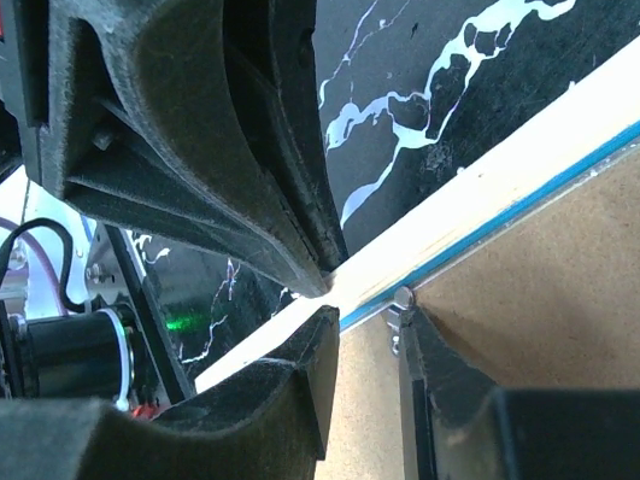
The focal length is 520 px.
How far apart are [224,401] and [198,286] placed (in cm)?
22.0

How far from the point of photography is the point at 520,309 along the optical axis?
12.5 centimetres

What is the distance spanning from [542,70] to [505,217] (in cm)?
4.1

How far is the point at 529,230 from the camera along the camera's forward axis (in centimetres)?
12.2

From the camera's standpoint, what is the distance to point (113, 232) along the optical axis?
399mm

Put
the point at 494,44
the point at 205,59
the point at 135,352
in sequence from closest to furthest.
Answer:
the point at 205,59 → the point at 494,44 → the point at 135,352

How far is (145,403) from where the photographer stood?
1.146 feet

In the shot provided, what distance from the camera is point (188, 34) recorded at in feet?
0.26

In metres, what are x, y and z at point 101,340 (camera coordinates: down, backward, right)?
(0.063, -0.341, -0.133)

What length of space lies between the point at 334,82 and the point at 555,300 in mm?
120

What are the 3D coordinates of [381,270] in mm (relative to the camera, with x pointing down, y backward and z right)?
(9, -156, 19)

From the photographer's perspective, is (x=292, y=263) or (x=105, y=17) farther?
(x=292, y=263)

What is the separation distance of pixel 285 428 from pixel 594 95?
9.3cm

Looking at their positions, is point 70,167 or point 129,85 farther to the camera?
point 70,167

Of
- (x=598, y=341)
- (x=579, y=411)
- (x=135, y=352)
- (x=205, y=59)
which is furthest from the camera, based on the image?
(x=135, y=352)

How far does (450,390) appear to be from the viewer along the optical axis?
0.264ft

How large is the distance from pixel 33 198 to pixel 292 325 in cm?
48.6

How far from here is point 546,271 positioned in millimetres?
119

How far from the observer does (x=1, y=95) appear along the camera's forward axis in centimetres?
10.4

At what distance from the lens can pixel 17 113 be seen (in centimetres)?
10.3

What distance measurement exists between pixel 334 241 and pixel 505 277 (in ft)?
0.18

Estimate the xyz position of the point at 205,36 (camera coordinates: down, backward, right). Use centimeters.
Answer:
(-3.1, -8.5, -1.7)

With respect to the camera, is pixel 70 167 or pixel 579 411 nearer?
pixel 579 411
